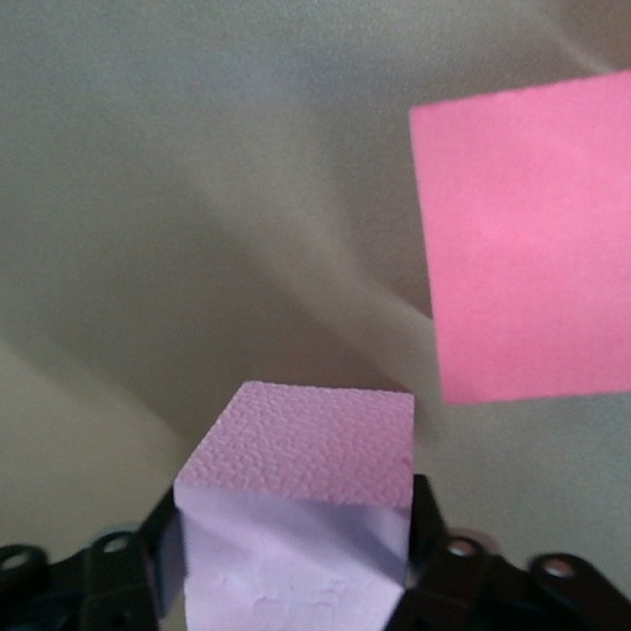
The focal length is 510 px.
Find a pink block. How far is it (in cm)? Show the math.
Location: (586, 204)
Edges: (580, 80), (608, 390)
Apparent size = √((608 - 580)² + (390 - 80)²) = 311 px
True size ≈ 5.8 cm
Distance = focal length × true size / apparent size = 510 × 5.8 / 311 = 9.5 cm
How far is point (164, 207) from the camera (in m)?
0.166
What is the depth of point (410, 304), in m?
0.163
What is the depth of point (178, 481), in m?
0.127
